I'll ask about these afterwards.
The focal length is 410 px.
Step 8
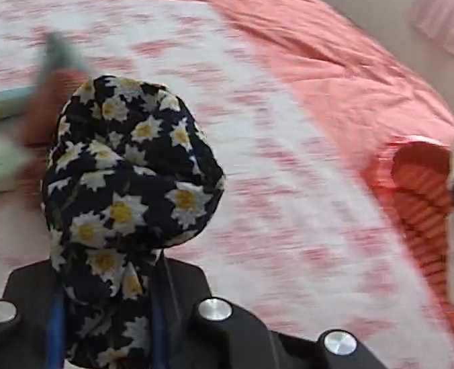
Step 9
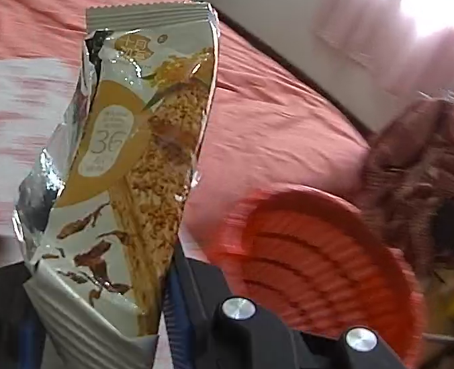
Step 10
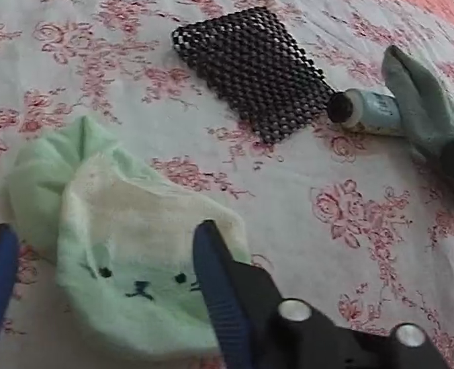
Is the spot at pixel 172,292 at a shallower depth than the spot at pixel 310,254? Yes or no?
yes
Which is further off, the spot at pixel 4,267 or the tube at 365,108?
tube at 365,108
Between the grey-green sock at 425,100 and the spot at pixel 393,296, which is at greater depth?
grey-green sock at 425,100
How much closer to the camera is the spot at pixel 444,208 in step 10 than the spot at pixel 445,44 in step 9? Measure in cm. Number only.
176.4
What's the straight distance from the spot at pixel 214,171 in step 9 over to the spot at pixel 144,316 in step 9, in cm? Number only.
78.6
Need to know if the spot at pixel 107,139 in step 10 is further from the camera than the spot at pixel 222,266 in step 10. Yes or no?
yes
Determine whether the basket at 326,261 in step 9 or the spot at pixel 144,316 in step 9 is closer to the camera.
spot at pixel 144,316 in step 9
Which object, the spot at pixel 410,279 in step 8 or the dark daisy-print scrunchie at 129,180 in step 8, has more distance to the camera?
spot at pixel 410,279 in step 8
